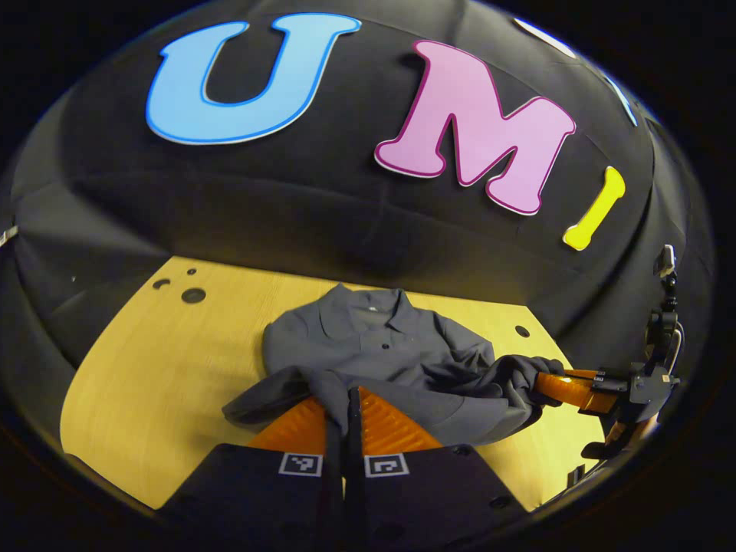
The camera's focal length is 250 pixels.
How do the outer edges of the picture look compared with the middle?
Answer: dark and curved, like a fisheye view
Taking depth into account, what's the distance between the wooden table at (162,383) and the spot at (492,197) (millimetres)? Leave out the unit.
Answer: 667
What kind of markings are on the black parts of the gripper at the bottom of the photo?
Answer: black and white square tags
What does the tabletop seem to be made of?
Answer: light wood
So how far is the spot at (450,184) from the spot at (383,307) (millimetres)? Leave out the unit.
Answer: 326
Ranking the wooden table at (162,383) and the spot at (383,307) by distance from the camera, which comes out farther?
Answer: spot at (383,307)
